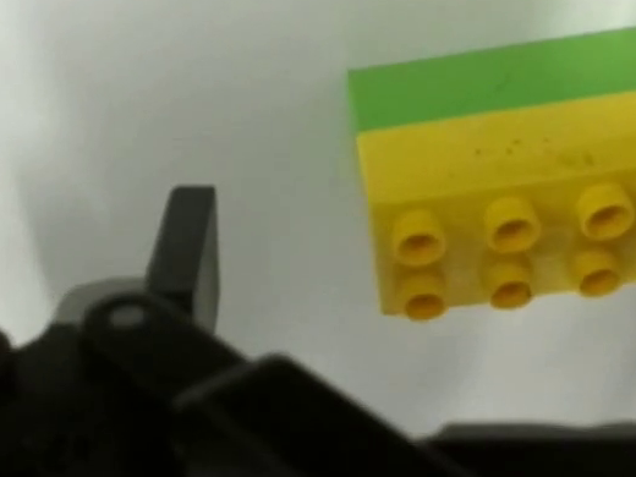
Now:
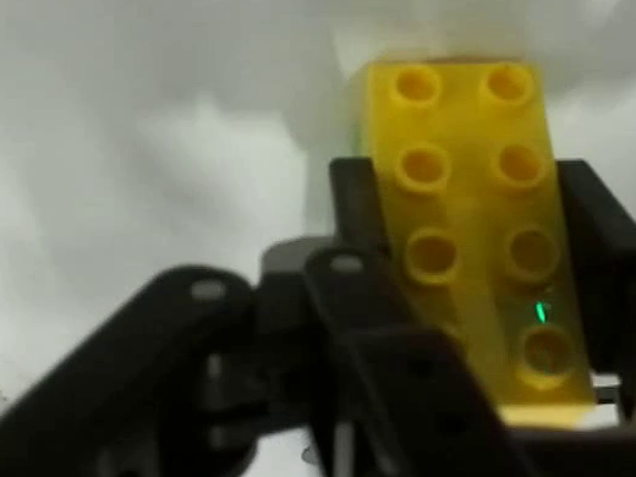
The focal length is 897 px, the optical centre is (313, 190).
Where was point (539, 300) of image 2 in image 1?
moved
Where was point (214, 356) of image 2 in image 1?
on the gripper
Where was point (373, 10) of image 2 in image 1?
[344, 34]
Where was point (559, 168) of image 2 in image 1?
moved
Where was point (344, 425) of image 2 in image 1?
on the gripper
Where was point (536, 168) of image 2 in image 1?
moved
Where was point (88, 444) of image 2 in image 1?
on the gripper
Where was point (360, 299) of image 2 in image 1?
on the gripper
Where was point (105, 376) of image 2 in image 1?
on the gripper
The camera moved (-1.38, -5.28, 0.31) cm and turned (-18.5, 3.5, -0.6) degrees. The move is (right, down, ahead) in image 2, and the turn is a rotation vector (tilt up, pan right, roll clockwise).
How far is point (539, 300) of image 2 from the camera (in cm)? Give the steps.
Match in image 1: it moved, so can't triangulate
Estimated depth ≈ 14.5 cm
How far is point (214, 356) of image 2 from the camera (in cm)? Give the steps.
Match in image 1: it moves with the camera, so can't triangulate
Estimated depth ≈ 10.9 cm
